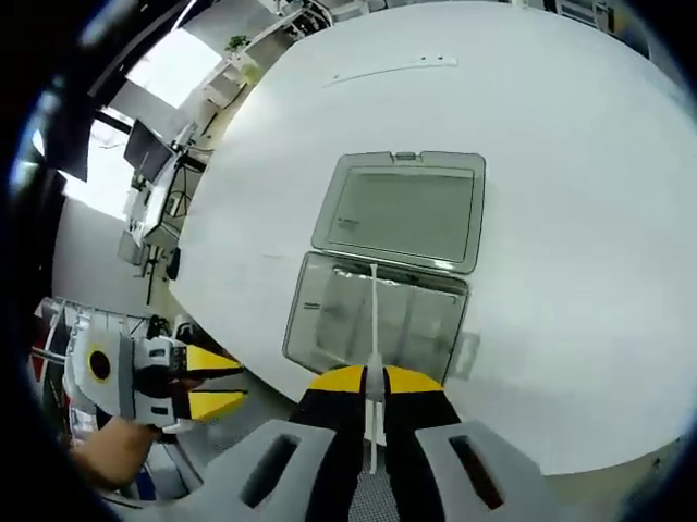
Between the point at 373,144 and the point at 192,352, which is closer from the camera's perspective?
the point at 192,352

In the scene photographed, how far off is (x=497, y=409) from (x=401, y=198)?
0.777 ft

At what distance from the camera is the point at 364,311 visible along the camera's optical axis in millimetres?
241

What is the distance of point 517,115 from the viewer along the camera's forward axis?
0.206 m

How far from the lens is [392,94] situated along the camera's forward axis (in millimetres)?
299

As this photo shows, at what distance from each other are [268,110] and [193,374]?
0.632 metres

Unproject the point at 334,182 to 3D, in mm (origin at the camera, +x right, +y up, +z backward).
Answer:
(-36, 95, -250)

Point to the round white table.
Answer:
(566, 163)

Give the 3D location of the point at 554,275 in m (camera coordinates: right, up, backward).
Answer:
(0.180, -0.010, -0.166)

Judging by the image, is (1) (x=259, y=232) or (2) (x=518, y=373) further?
(1) (x=259, y=232)

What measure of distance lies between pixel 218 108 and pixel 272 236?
4.885m

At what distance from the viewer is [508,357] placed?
0.171 m

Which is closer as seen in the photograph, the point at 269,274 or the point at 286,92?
the point at 269,274

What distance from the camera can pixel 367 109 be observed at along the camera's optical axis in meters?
0.312

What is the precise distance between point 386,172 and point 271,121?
16.13 inches

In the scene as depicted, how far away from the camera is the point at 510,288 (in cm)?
18.5

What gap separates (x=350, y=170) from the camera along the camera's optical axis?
0.833 ft

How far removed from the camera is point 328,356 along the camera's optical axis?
247mm
